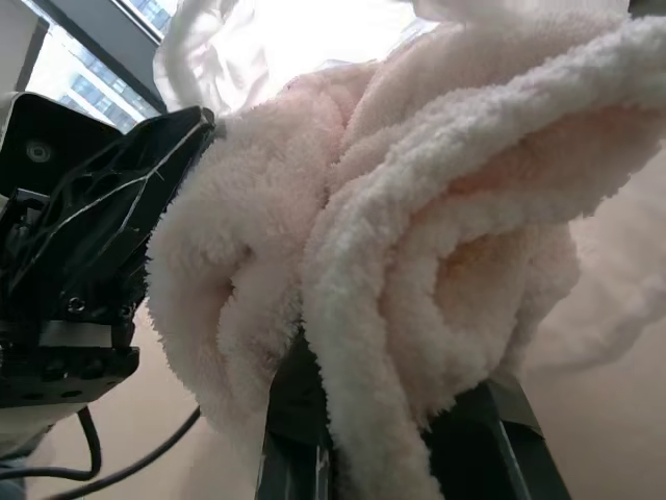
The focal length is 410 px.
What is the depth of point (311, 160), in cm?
7.4
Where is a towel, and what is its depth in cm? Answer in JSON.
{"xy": [389, 205], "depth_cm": 5.4}
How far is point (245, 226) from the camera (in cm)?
6.8
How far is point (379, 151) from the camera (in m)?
0.065
